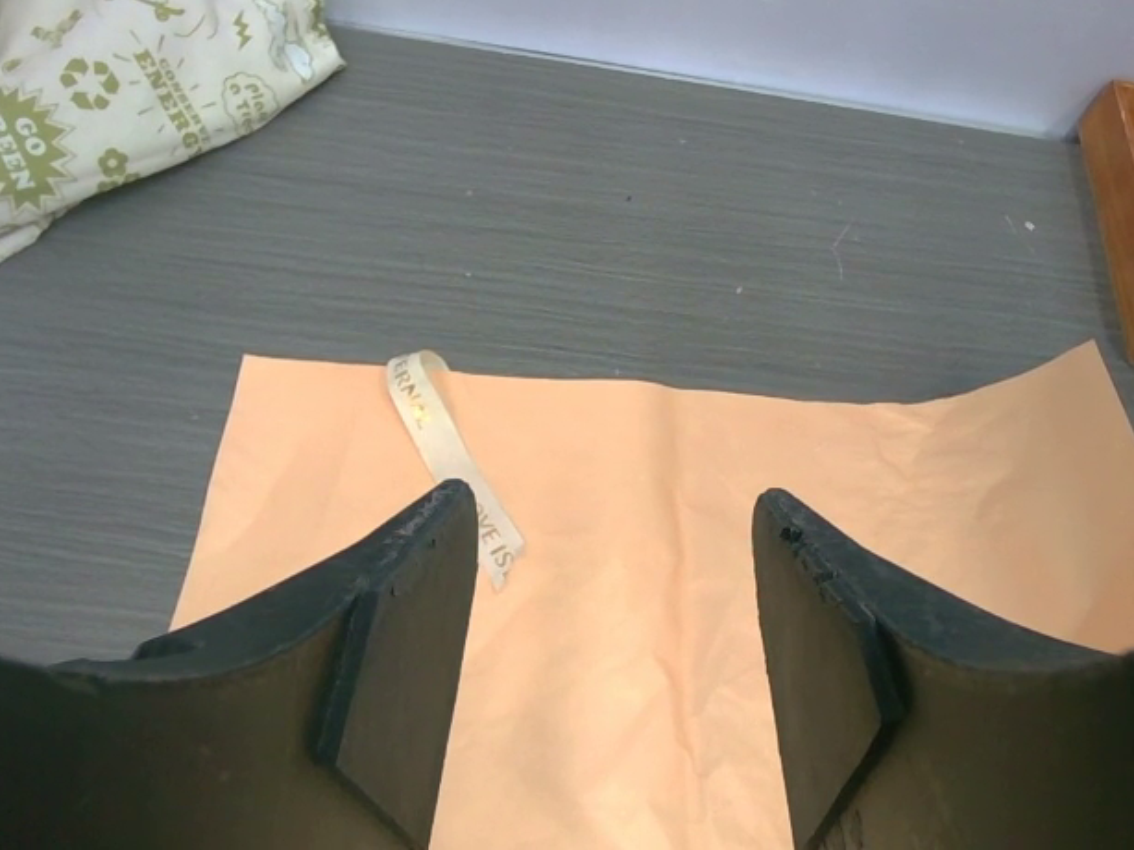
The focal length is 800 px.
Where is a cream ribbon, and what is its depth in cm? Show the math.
Pixel: (414, 396)
Endpoints: (406, 354), (505, 579)
Span in the image = sqrt((505 - 406)^2 + (579 - 354)^2) = 246 px
Real span ≈ 14.2 cm
Distance from the camera = focal length * real span / span in the image = 800 * 14.2 / 246 = 46.2 cm
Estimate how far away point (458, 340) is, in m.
0.503
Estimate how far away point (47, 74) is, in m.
0.467
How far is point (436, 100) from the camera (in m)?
0.603
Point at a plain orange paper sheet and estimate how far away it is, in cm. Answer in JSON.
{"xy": [985, 481], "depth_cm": 48.8}
